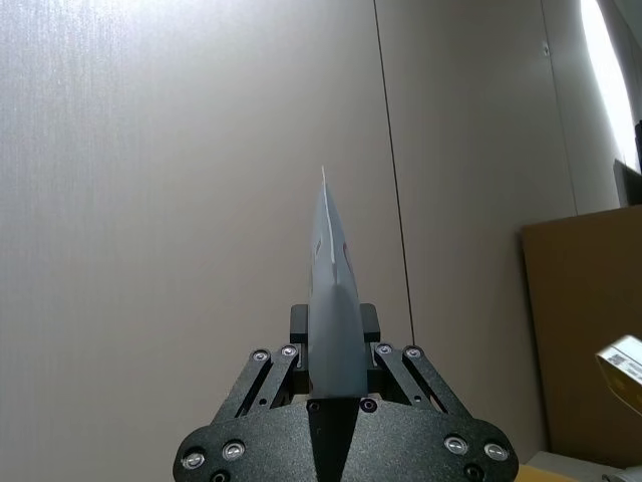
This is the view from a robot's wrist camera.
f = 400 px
Estimate the distance between the camera and the point at (x=464, y=311). Report lengths in mm. Answer in JSON.
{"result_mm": 748}
Find which of the point at (x=623, y=161) and the point at (x=521, y=209) lies farther from the camera. Answer in JSON.
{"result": "point at (x=623, y=161)"}
Is distance camera to the point at (x=180, y=435) smaller than 230 millimeters? Answer in JSON.
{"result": false}
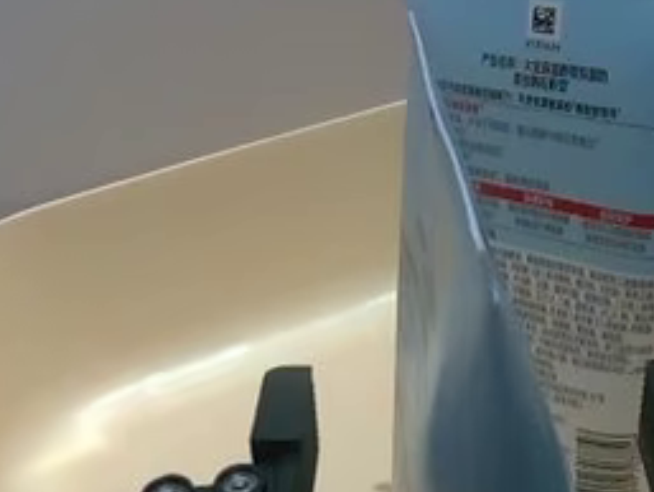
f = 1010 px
Estimate the distance between the camera and the point at (x=57, y=353). Report lengths in mm. Answer in JSON.
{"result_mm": 365}
Find which of the point at (x=192, y=238) and the point at (x=642, y=368) lies farther from the camera. Answer in JSON.
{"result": "point at (x=192, y=238)"}
Is distance camera to the point at (x=52, y=207) smaller than 190 millimeters? Answer in JSON.
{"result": false}
